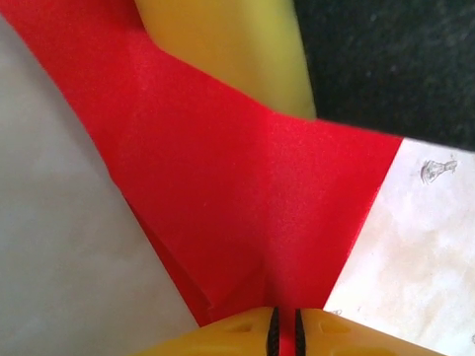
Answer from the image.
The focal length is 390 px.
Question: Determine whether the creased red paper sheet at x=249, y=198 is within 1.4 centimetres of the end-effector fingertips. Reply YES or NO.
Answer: NO

